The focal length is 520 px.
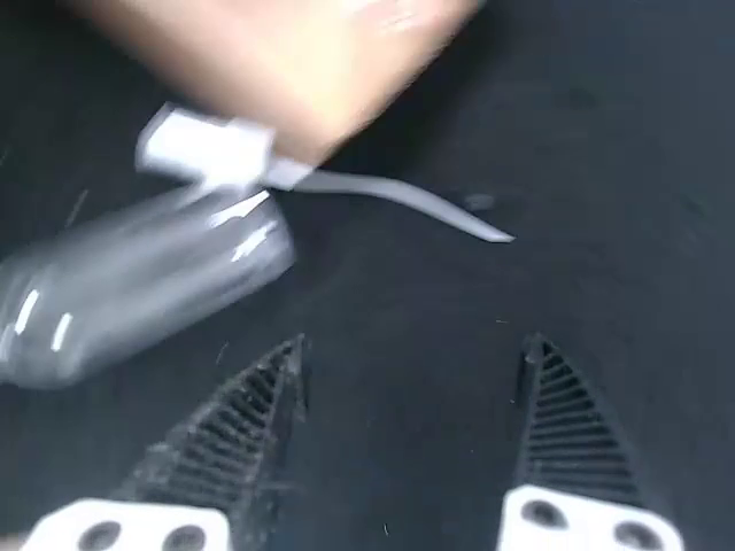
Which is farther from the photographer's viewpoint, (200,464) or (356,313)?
(356,313)

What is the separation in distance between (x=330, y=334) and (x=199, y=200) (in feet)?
0.251

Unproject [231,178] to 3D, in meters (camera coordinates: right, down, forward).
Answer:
(-0.051, -0.036, 0.207)

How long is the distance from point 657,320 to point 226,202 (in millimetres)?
221

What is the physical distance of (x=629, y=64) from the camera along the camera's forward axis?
27.6 centimetres

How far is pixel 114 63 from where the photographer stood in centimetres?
20.4

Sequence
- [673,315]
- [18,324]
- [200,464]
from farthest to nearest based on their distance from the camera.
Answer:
[673,315] > [18,324] > [200,464]

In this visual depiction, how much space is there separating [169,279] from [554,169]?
18.6 cm

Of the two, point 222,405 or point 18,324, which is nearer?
point 222,405

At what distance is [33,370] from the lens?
18.8 centimetres

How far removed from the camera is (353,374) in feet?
0.736

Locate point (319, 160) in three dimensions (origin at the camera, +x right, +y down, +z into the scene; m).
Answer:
(-0.016, -0.043, 0.205)

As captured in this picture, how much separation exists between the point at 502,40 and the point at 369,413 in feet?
0.617

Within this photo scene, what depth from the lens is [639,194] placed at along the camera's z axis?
0.271 meters

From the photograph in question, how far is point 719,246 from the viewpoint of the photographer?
28.3 cm

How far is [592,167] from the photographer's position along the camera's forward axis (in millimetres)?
264

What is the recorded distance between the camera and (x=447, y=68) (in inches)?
9.60

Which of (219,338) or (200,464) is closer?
(200,464)

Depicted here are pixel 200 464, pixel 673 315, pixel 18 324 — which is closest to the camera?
pixel 200 464

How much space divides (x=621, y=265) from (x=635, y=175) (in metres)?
0.049

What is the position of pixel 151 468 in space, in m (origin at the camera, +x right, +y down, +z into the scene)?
(-0.035, 0.033, 0.087)

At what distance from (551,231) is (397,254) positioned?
0.267ft

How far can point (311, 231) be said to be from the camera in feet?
0.729
